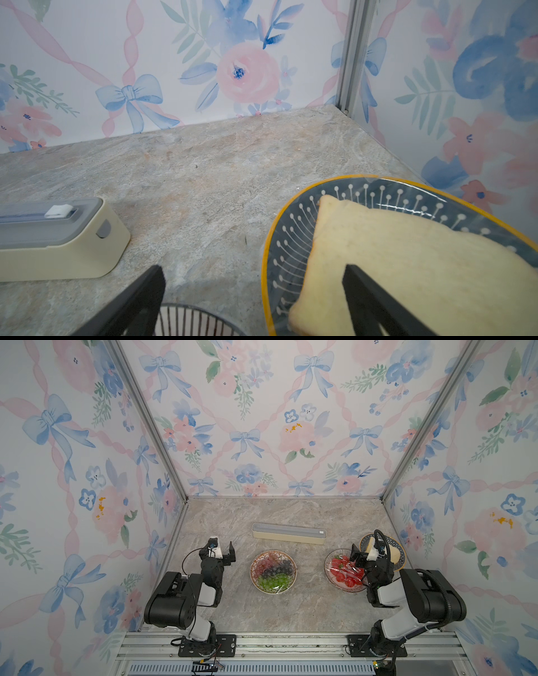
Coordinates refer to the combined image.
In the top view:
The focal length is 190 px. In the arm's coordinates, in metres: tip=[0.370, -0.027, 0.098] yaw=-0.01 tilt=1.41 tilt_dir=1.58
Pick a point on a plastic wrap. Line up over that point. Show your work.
Plastic wrap: pixel (402, 207)
Spot straight below the gripper: (265, 312)
Error right in the image ≈ 0.145 m
Error up in the image ≈ 0.091 m
Image right, in the arm's axes = (cos(yaw), sin(yaw)) = (cos(-0.01), sin(-0.01)) = (1.000, -0.010)
Image up, in the arm's axes = (-sin(yaw), cos(yaw)) = (0.010, 1.000)
Move = error right × image right + error up × image up = 0.145 × (1.000, -0.010) + 0.091 × (0.010, 1.000) = (0.146, 0.090) m
Target = tip + move = (0.370, -0.027) + (0.146, 0.090) = (0.516, 0.063) m
Length of the move = √(0.146² + 0.090²) = 0.172 m
Lined up before moving (within 0.02 m)? 0.172 ≥ 0.02, so no
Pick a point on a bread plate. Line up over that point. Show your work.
Bread plate: pixel (291, 232)
Spot straight below the gripper: (265, 312)
Error right in the image ≈ 0.025 m
Error up in the image ≈ 0.067 m
Image right, in the arm's axes = (cos(yaw), sin(yaw)) = (cos(-0.01), sin(-0.01)) = (1.000, -0.010)
Image up, in the arm's axes = (-sin(yaw), cos(yaw)) = (0.010, 1.000)
Move = error right × image right + error up × image up = 0.025 × (1.000, -0.010) + 0.067 × (0.010, 1.000) = (0.026, 0.067) m
Target = tip + move = (0.370, -0.027) + (0.026, 0.067) = (0.396, 0.040) m
Length of the move = √(0.026² + 0.067²) = 0.072 m
Lined up before moving (within 0.02 m)? 0.072 ≥ 0.02, so no
